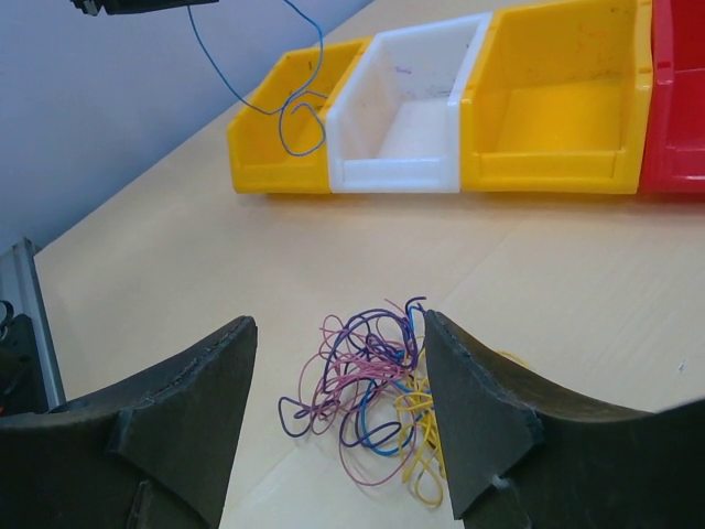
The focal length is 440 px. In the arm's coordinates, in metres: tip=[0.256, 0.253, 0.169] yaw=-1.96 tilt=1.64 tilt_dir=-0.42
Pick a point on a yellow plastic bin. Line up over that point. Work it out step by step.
Yellow plastic bin: at (554, 107)
Spot straight below the gripper: (433, 468)
Gap right in the picture ≈ 0.158 m
Gap up in the picture ≈ 0.291 m
Picture right, in the arm's axes = (cos(yaw), sin(yaw)) = (cos(-1.96), sin(-1.96)) = (-0.379, -0.925)
Picture up, in the arm's axes = (-sin(yaw), cos(yaw)) = (0.925, -0.379)
Move = gap right * picture right + gap up * picture up = 0.158 * (-0.379, -0.925) + 0.291 * (0.925, -0.379) = (0.209, -0.256) m
Target = tip + move = (0.256, 0.253) + (0.209, -0.256) = (0.465, -0.003) m
Length of the move = sqrt(0.209^2 + (-0.256)^2) = 0.330 m
Already lined up (within 0.02 m)? 0.330 >= 0.02, so no
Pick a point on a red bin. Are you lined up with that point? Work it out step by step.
Red bin: at (674, 153)
Spot straight below the gripper: (433, 468)
Gap right in the picture ≈ 0.186 m
Gap up in the picture ≈ 0.145 m
Picture right, in the arm's axes = (cos(yaw), sin(yaw)) = (cos(-1.96), sin(-1.96)) = (-0.379, -0.925)
Picture up, in the arm's axes = (-sin(yaw), cos(yaw)) = (0.925, -0.379)
Move = gap right * picture right + gap up * picture up = 0.186 * (-0.379, -0.925) + 0.145 * (0.925, -0.379) = (0.064, -0.227) m
Target = tip + move = (0.256, 0.253) + (0.064, -0.227) = (0.320, 0.026) m
Length of the move = sqrt(0.064^2 + (-0.227)^2) = 0.236 m
Lined up (within 0.02 m)? 0.236 >= 0.02, so no
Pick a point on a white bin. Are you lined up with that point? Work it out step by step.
White bin: at (392, 121)
Spot straight below the gripper: (433, 468)
Gap right in the picture ≈ 0.009 m, after correcting for the viewing angle (in raw pixels, the point is left of the landing spot)
Gap up in the picture ≈ 0.353 m
Picture right, in the arm's axes = (cos(yaw), sin(yaw)) = (cos(-1.96), sin(-1.96)) = (-0.379, -0.925)
Picture up, in the arm's axes = (-sin(yaw), cos(yaw)) = (0.925, -0.379)
Move = gap right * picture right + gap up * picture up = 0.009 * (-0.379, -0.925) + 0.353 * (0.925, -0.379) = (0.323, -0.142) m
Target = tip + move = (0.256, 0.253) + (0.323, -0.142) = (0.579, 0.111) m
Length of the move = sqrt(0.323^2 + (-0.142)^2) = 0.353 m
Lined up (within 0.02 m)? 0.353 >= 0.02, so no
